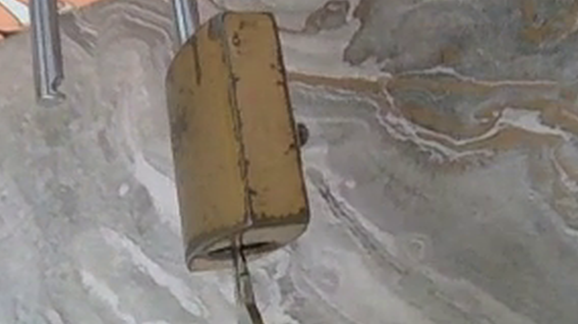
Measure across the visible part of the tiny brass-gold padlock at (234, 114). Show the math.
Physical size ≈ 2.9 cm
Edges: (221, 13), (252, 256)
Size in the image = sqrt((252 - 221)^2 + (256 - 13)^2) = 245 px
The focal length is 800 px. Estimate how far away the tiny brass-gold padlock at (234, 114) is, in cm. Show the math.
Depth = focal length * physical size / size in the image = 800 * 2.9 / 245 = 9.5 cm
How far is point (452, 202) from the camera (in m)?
0.130
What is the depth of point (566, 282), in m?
0.116
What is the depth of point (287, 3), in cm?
16.4
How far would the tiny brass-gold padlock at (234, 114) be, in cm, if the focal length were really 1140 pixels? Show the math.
Depth = focal length * physical size / size in the image = 1140 * 2.9 / 245 = 13.5 cm
